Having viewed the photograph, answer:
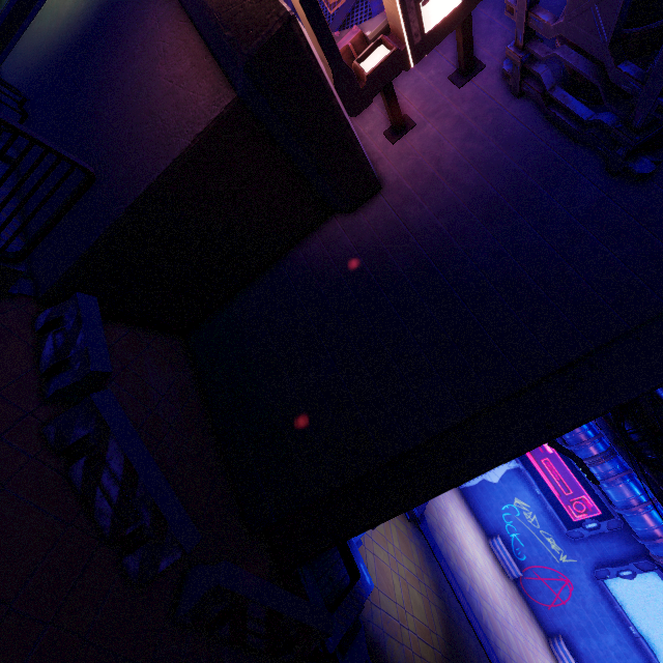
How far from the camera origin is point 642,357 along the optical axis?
187 inches

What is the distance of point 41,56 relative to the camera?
7.67 m

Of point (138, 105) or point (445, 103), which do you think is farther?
point (445, 103)

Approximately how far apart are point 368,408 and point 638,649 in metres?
26.1

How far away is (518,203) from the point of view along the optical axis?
17.9ft

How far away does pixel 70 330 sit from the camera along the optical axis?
16.6ft

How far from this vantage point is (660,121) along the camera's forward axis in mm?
4082

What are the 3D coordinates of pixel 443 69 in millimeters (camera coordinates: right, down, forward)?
(2215, -5154, 6531)

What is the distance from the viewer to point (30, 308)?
17.8 feet

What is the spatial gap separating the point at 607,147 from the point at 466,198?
1.94 meters

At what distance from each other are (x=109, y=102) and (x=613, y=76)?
759 centimetres

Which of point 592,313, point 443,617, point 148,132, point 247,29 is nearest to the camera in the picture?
point 247,29

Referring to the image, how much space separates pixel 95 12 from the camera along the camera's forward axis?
682 cm

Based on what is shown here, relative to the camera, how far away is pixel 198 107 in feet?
15.3

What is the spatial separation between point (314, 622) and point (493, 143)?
857 centimetres

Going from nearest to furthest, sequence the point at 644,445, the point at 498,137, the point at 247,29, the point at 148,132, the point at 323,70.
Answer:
the point at 247,29 < the point at 323,70 < the point at 148,132 < the point at 498,137 < the point at 644,445

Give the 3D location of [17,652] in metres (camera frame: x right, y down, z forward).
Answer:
(-3.11, 3.17, 3.28)

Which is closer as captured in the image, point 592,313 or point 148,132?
point 592,313

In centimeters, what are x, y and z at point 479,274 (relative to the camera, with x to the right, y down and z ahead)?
(245, -95, 550)

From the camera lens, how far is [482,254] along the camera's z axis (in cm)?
554

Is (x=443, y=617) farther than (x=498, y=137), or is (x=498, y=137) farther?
(x=443, y=617)

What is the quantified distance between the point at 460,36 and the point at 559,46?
1622 mm

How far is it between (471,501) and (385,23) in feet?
84.8
